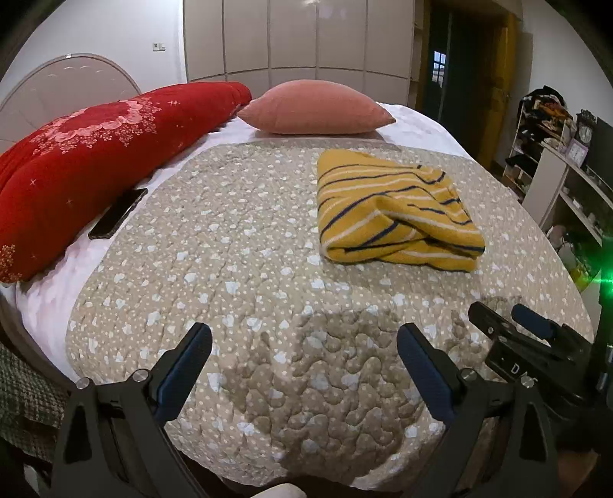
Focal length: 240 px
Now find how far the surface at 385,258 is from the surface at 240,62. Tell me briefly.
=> Around 2.285 m.
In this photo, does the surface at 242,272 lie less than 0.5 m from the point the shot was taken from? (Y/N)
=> Y
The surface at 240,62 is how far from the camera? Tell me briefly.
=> It's 1.529 m away.
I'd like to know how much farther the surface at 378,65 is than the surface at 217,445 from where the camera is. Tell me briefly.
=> My estimate is 1.339 m.
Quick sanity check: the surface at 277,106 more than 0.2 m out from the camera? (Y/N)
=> Y
